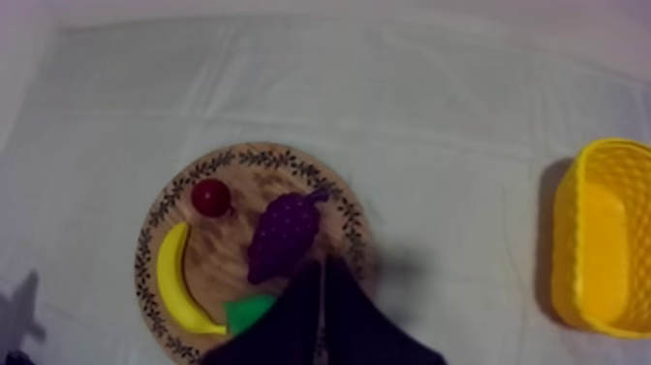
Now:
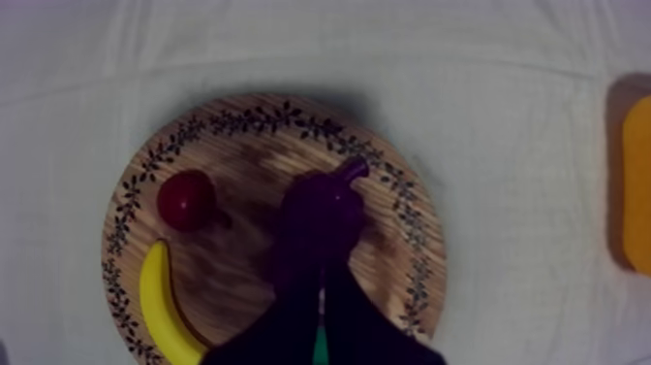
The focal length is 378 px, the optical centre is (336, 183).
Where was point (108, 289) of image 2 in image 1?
[139, 248]
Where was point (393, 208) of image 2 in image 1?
[343, 228]
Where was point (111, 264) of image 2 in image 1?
[147, 232]
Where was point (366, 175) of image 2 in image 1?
[325, 200]
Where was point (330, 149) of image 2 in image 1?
[309, 184]
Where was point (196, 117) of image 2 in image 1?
[231, 151]
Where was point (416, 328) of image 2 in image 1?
hidden
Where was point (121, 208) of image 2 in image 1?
[167, 197]
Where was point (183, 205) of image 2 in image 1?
[207, 196]
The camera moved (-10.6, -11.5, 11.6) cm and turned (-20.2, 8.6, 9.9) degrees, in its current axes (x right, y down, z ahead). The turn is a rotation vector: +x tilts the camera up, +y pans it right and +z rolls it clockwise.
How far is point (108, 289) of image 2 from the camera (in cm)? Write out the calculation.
Match in image 1: (139, 248)
Lens distortion: too large to triangulate
Depth ≈ 29.4 cm
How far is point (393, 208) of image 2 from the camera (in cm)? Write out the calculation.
Match in image 1: (343, 228)
Lens distortion: small
Without the rotation = (343, 228) rotated by (20.2, -8.6, -9.9) degrees = (281, 96)
Parallax in x = 281 - 393 = -112 px
Pixels from centre = 281 - 336 = -55 px
Depth = (focal length · move right - pixels from centre · move ahead) / parallax = (378 · (-10.6) - (-55) · 11.6) / (-112) = (-4006.8 - (-638)) / (-112) = -3368.8 / (-112) = 30.1 cm
